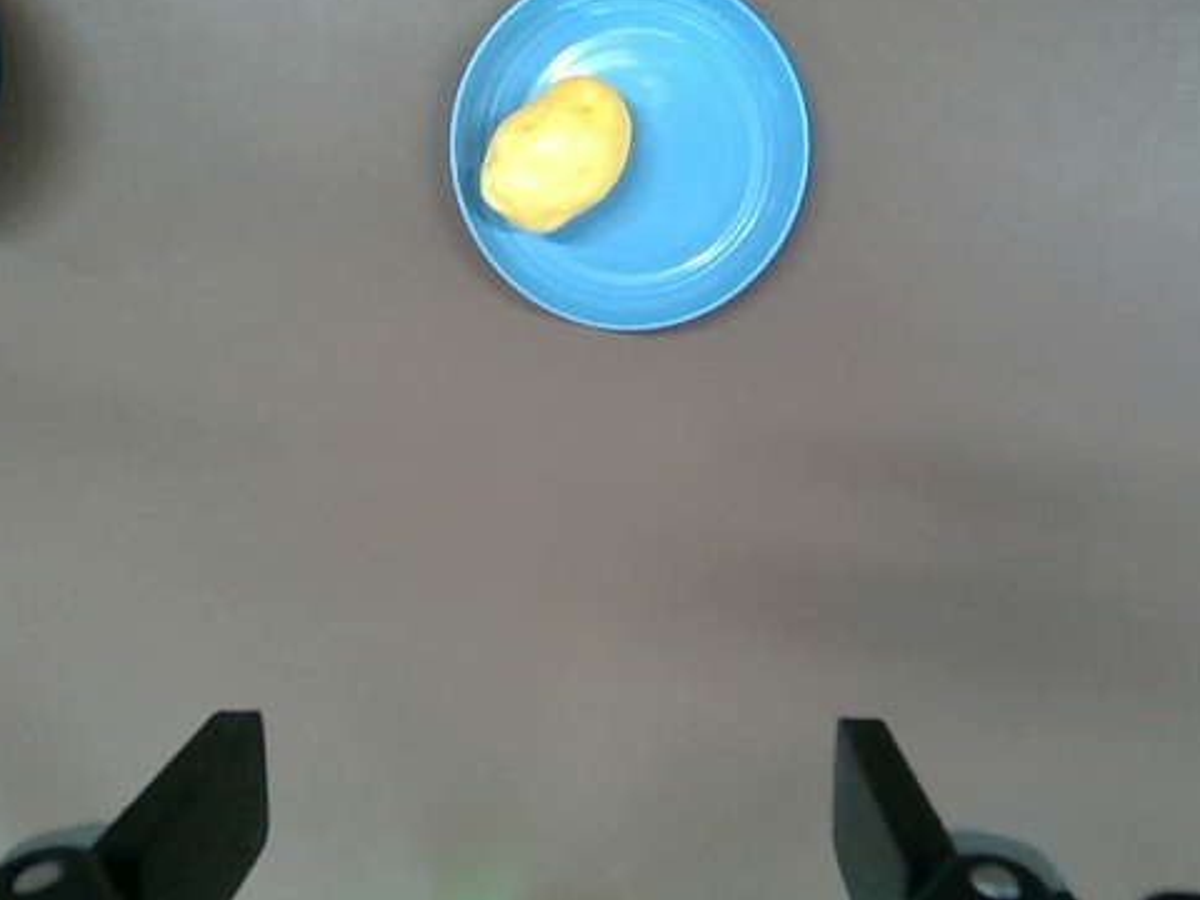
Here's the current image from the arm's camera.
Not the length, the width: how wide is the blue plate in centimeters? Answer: 19.9 centimetres
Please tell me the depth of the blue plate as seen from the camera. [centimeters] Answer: 55.6 centimetres
